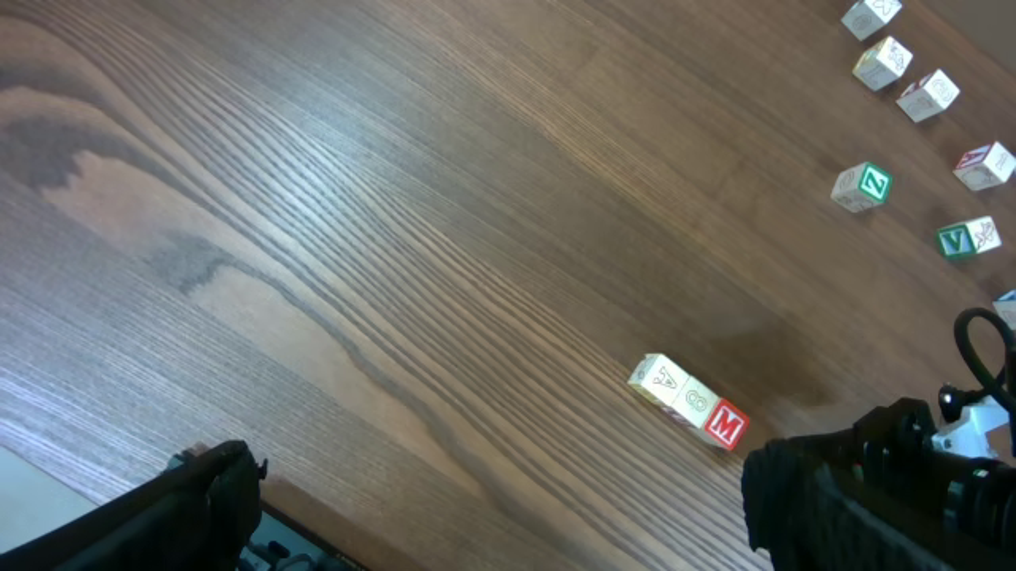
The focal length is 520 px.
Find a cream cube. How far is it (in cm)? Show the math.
Location: (986, 165)
Edges: (979, 149), (991, 185)
Apparent size = sqrt((991 - 979)^2 + (185 - 149)^2) = 38 px
True size ≈ 3.7 cm
Depth = focal length * true size / apparent size = 520 * 3.7 / 38 = 50.6 cm
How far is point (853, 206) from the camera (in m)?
0.480
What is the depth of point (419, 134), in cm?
41.6
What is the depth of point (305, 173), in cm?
39.5
